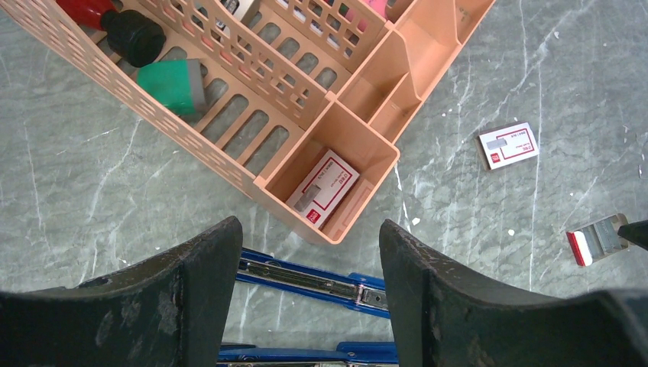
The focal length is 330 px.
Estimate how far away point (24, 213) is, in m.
0.26
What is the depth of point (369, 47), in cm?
28.8
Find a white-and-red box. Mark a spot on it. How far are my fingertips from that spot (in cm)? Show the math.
Where the fingertips would meet: pixel (309, 224), depth ≈ 14.9 cm
White-and-red box: pixel (325, 186), depth ≈ 29.7 cm
Forward = object depth − fingertip depth = 29.7 − 14.9 = 14.8 cm
Right of the fingertips ≈ 0.8 cm
Down from the fingertips ≈ -1.6 cm
Distance = √(forward² + right² + down²) = √(14.8² + 0.8² + (-1.6)²) = 14.9 cm
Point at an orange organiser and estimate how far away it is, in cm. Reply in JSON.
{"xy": [347, 115], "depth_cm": 24.0}
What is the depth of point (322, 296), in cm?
28.7
